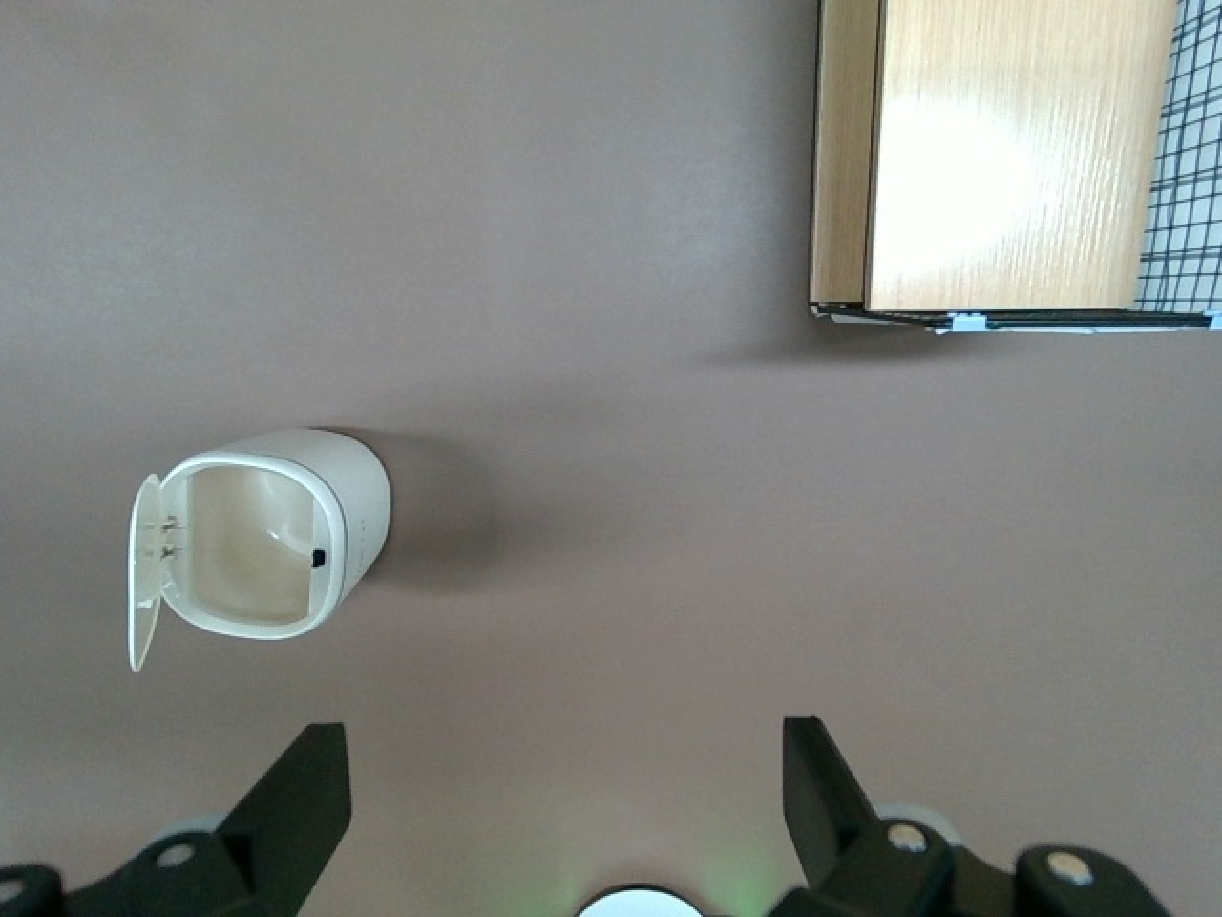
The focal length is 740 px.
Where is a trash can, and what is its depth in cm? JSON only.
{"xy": [256, 535], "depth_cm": 59.3}
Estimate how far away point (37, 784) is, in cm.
69.4
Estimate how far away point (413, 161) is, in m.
0.57
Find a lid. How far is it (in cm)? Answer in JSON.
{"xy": [149, 526], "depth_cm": 48.1}
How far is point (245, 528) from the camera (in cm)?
57.8
